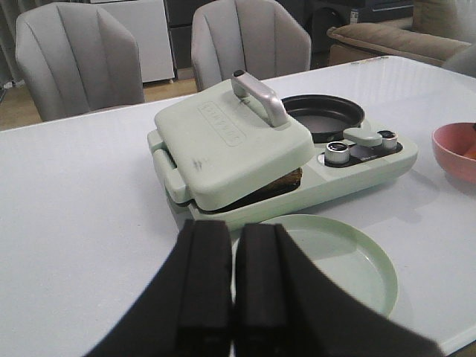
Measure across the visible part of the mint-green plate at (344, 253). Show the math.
True size: about 15.0 cm
Opposite edges: (297, 214), (396, 296)
Apparent size = sqrt((396 - 297)^2 + (296 - 214)^2) = 129 px
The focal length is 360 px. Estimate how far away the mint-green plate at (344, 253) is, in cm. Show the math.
Depth = focal length * true size / apparent size = 360 * 15.0 / 129 = 41.9 cm
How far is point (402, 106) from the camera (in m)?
0.816
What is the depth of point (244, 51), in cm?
147.9
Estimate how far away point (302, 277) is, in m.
0.083
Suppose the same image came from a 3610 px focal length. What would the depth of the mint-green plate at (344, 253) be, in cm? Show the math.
Depth = focal length * true size / apparent size = 3610 * 15.0 / 129 = 419.8 cm
